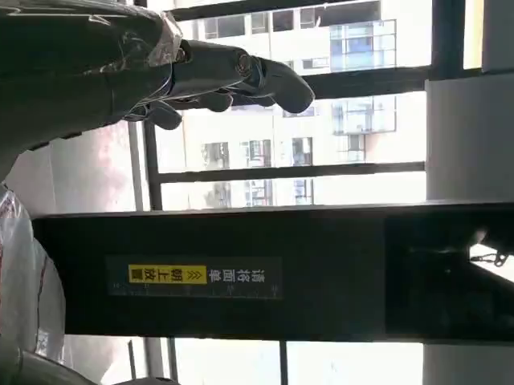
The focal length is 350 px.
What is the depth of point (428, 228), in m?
0.333
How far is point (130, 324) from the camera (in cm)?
40.1
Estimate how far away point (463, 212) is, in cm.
32.6
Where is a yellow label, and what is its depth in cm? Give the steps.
Position in the image: (184, 274)
Opposite edges: (128, 273), (205, 275)
Apparent span = sqrt((205 - 128)^2 + (275 - 273)^2) = 77 px
Actual span: about 9.0 cm
Depth = focal length * actual span / apparent span = 350 * 9.0 / 77 = 40.9 cm
